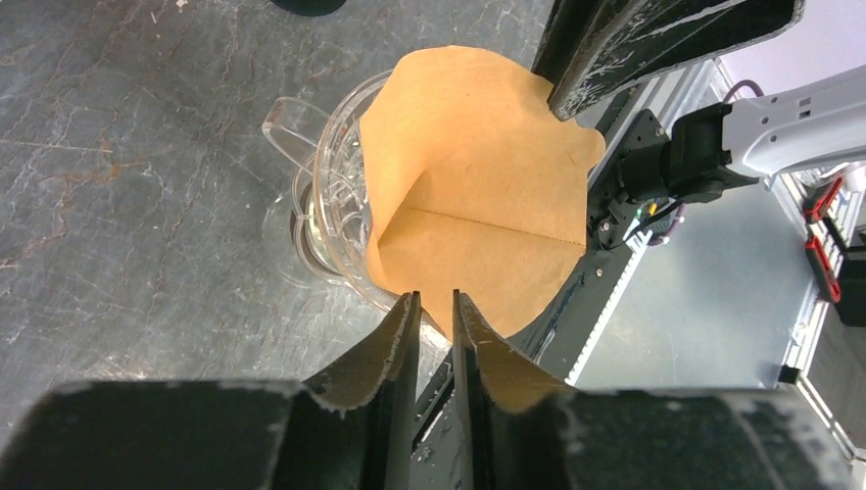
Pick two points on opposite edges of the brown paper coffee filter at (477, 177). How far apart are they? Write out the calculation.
Physical span ≈ 10.4 cm
Edges: (401, 292), (543, 79)
Span in pixels = √((543 - 401)² + (292 - 79)²) = 256 px
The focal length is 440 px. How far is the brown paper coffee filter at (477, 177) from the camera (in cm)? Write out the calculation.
Distance from the camera = focal length · physical span / span in pixels = 440 · 10.4 / 256 = 17.9 cm
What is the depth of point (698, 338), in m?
0.610
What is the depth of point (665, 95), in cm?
60.8
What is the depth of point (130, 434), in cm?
3.1
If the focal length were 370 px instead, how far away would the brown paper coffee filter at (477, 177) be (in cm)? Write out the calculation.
Distance from the camera = focal length · physical span / span in pixels = 370 · 10.4 / 256 = 15.0 cm
